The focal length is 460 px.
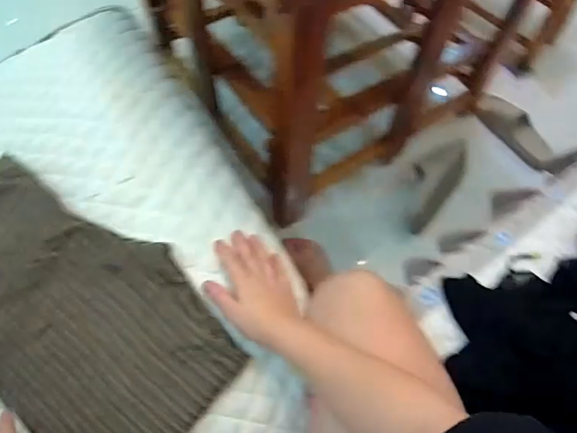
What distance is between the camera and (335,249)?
3.466ft

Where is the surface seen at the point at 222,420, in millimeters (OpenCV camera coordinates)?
(-80, 234, 490)

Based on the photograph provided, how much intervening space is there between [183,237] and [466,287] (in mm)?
375

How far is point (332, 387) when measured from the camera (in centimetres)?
43.2

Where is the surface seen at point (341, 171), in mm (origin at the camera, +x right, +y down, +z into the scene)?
(115, -99, 999)

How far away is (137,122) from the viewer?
644 mm

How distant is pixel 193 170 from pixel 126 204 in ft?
0.343

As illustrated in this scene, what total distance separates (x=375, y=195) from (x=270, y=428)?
672 millimetres

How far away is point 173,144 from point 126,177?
0.277 feet

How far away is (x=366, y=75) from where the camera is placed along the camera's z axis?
124.3 centimetres

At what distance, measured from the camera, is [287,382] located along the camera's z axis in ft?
1.692

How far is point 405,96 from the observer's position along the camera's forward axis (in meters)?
0.909

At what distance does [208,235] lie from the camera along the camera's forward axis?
58.4 cm

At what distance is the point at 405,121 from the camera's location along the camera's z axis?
978mm

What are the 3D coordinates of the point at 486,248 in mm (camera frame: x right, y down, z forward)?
(287, 42, 621)

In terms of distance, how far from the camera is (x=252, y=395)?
1.648ft
